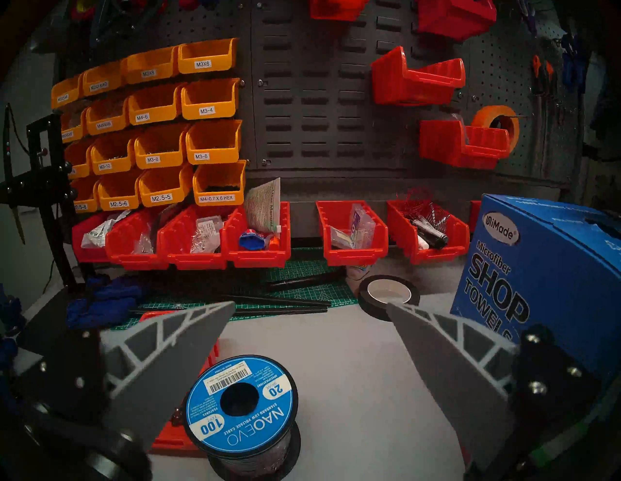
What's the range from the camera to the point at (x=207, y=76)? Along the camera's viewing axis, the point at (x=207, y=76) is 39.8 centimeters out.
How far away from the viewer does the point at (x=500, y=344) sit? The range from the camera to the point at (x=500, y=344) is 6.1 centimeters.
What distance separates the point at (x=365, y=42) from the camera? From where the picture was taken, the point at (x=365, y=42) is about 39.9 centimeters away.
